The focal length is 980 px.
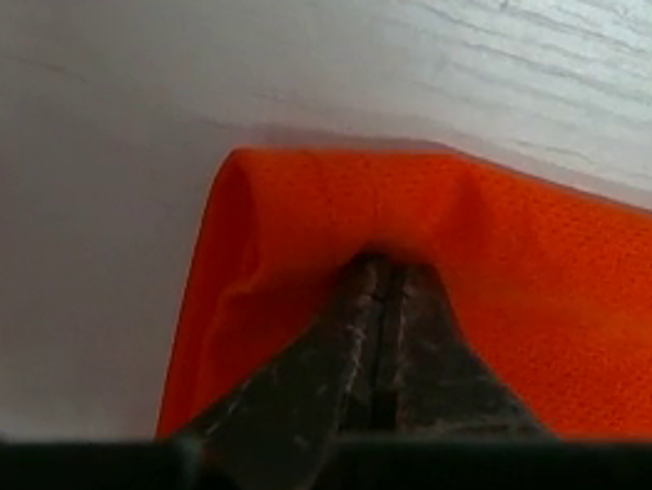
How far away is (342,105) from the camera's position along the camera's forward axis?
0.14 m

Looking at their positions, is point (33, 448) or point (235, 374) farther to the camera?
point (235, 374)

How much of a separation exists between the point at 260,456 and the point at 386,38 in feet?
0.26

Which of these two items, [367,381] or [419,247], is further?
[419,247]

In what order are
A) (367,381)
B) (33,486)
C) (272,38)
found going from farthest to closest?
(272,38)
(367,381)
(33,486)

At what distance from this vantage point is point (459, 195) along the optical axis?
0.14m

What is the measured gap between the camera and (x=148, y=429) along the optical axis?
0.16m

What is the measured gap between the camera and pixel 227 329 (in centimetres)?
14.7

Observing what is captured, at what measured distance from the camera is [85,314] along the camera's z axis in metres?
0.15

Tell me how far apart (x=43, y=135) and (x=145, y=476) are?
114mm

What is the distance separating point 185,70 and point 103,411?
5.6 cm

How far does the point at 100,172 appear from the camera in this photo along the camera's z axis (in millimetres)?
147

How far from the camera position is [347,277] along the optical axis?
0.14 meters

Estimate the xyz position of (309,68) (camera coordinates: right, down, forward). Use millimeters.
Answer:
(-2, -26, 143)

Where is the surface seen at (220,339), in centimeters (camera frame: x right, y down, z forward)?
(-1.5, 1.4, 14.8)

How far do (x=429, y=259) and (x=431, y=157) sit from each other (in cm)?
1.5

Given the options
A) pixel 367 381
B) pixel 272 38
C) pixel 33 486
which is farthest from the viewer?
pixel 272 38

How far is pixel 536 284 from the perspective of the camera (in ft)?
0.49

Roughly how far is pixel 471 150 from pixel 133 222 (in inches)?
2.05

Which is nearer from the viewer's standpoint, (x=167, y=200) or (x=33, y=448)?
(x=33, y=448)

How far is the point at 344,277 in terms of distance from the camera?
13.9cm

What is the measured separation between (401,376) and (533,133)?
2.49 inches

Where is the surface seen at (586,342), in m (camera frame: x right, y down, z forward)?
(0.042, 0.016, 0.156)
